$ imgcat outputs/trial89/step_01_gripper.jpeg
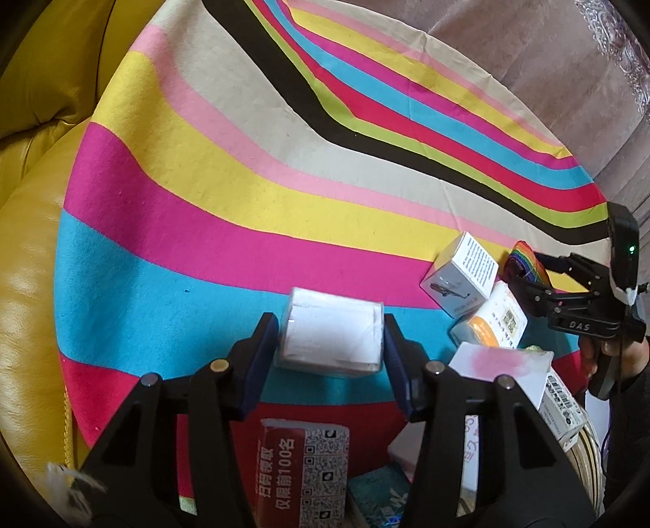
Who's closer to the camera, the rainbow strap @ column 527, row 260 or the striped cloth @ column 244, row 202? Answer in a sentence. Between the rainbow strap @ column 527, row 260 and the striped cloth @ column 244, row 202, the one closer to the camera is the striped cloth.
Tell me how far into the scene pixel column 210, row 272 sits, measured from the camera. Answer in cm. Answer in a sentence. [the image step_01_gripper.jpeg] From where the picture was taken, pixel column 210, row 272 is about 13.4 centimeters away.
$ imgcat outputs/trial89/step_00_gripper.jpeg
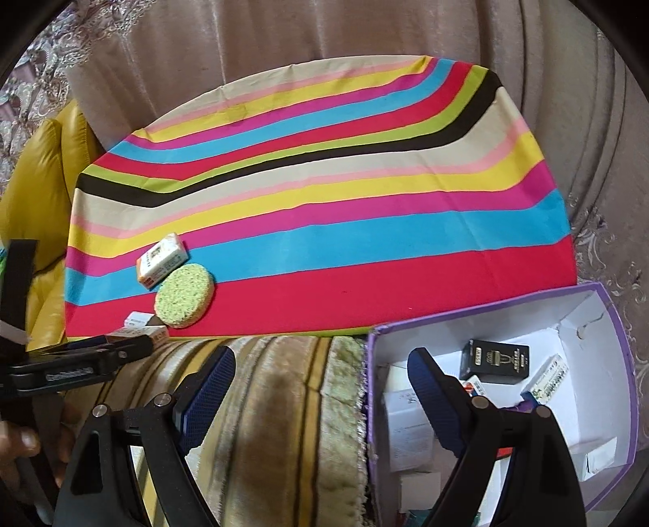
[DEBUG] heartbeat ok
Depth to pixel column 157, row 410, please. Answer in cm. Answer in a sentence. Measured from the camera, pixel column 157, row 410 is 6.1 centimeters away.
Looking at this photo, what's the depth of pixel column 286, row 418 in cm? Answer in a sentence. The distance between the camera and pixel column 286, row 418 comes out to 12.7 centimeters.
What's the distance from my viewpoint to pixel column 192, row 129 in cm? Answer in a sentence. In this image, the depth of pixel column 192, row 129 is roughly 51.5 centimeters.
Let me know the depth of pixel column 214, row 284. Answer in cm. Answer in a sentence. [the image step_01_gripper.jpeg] Measured from the camera, pixel column 214, row 284 is 13.3 centimeters away.
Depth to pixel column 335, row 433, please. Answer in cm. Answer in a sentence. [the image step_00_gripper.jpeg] The depth of pixel column 335, row 433 is 12.9 centimeters.
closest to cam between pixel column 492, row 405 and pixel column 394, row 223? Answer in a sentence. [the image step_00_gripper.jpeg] Between pixel column 492, row 405 and pixel column 394, row 223, the lens is nearest to pixel column 492, row 405.
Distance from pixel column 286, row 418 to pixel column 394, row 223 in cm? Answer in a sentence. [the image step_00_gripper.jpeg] The distance of pixel column 394, row 223 from pixel column 286, row 418 is about 22.2 centimeters.
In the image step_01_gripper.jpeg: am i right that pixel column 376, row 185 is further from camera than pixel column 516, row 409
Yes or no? Yes
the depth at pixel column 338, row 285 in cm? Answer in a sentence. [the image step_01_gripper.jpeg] The distance between the camera and pixel column 338, row 285 comes out to 15.9 centimeters.
